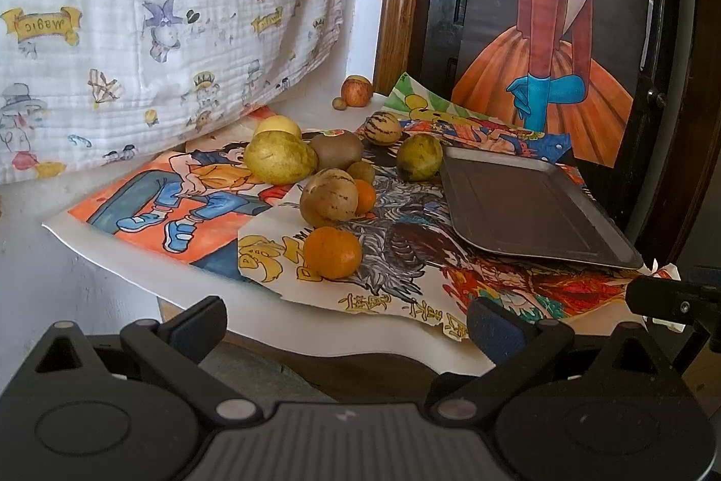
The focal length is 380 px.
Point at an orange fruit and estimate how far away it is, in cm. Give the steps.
Position in the image: (333, 253)
Endpoints: (303, 246), (361, 261)
Span in the image = sqrt((361 - 303)**2 + (261 - 246)**2) = 60 px
Physical span ~ 3.7 cm
Depth = focal length * physical span / span in the image = 380 * 3.7 / 60 = 23.4 cm
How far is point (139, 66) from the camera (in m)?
0.28
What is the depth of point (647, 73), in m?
0.85
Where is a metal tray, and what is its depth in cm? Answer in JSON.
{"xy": [511, 205], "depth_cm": 40.3}
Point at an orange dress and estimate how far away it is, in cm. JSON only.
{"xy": [534, 49], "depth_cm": 91.9}
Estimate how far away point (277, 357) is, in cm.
19.6
